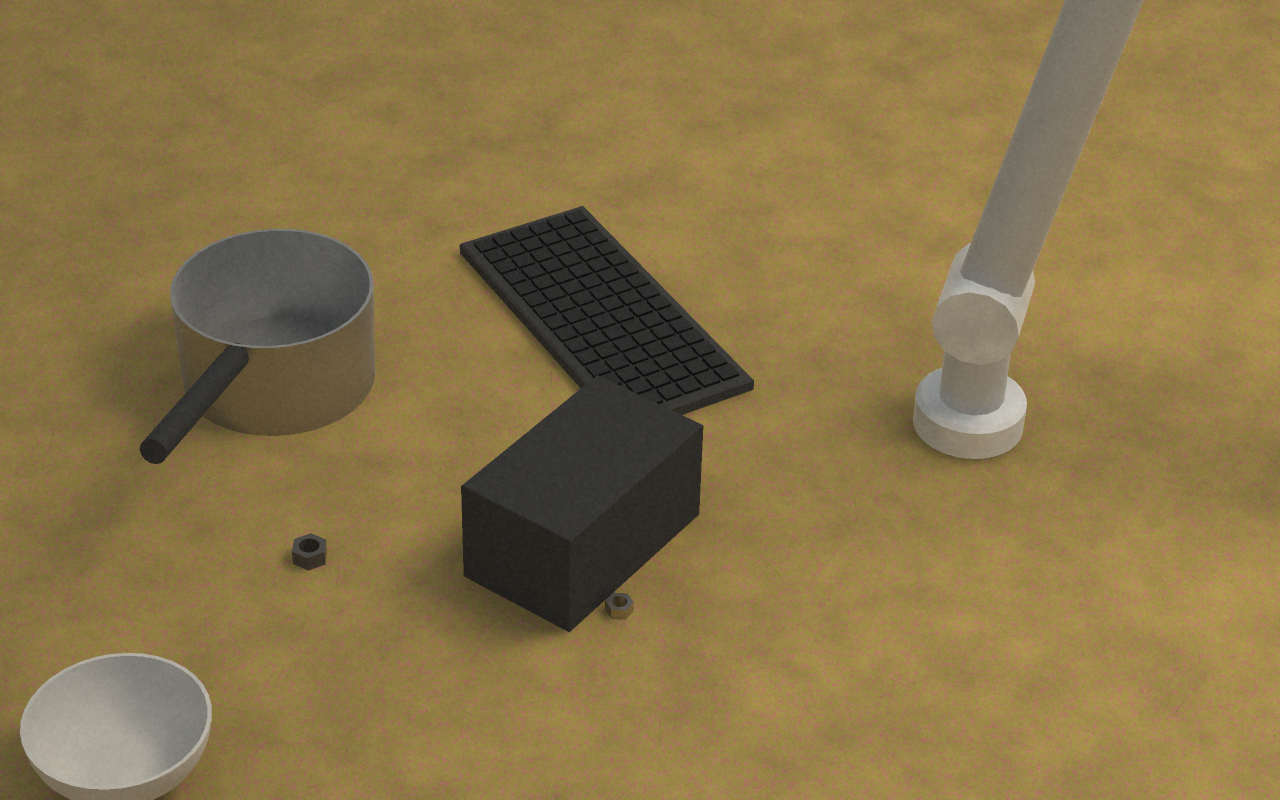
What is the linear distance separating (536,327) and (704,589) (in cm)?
35.1

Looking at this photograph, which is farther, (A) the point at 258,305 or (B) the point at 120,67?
(B) the point at 120,67

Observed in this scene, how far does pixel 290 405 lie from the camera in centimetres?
216.3

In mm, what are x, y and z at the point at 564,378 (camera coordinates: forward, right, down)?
(2251, -65, -19)

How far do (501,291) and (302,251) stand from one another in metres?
0.18

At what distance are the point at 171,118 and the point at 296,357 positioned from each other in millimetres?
523

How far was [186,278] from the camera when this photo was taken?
2.21 m

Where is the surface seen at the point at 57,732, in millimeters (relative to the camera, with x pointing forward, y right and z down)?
(1883, -422, 241)

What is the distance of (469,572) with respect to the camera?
2043 mm

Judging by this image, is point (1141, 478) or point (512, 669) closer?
point (512, 669)

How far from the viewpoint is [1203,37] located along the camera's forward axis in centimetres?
272.3

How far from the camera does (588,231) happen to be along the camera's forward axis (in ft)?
7.86

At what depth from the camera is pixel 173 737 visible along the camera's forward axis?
6.221ft

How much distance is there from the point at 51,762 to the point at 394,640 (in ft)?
0.91

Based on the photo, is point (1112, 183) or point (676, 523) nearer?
point (676, 523)

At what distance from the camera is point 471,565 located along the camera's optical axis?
203.6 cm

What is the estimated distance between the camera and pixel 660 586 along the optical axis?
2.05m
